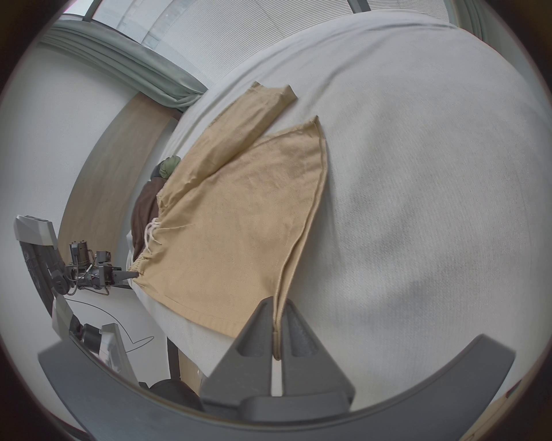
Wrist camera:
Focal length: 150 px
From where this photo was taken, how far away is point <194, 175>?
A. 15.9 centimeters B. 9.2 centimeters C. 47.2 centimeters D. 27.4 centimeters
D
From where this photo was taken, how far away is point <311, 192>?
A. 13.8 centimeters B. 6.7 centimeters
A
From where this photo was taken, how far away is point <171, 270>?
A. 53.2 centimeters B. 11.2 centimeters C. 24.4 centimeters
C
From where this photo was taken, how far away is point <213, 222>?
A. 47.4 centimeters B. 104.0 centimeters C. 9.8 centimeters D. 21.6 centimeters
D
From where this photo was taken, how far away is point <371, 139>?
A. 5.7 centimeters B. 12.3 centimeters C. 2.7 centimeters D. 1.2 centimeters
B
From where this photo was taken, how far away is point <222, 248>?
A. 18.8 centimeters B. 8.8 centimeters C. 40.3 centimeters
A
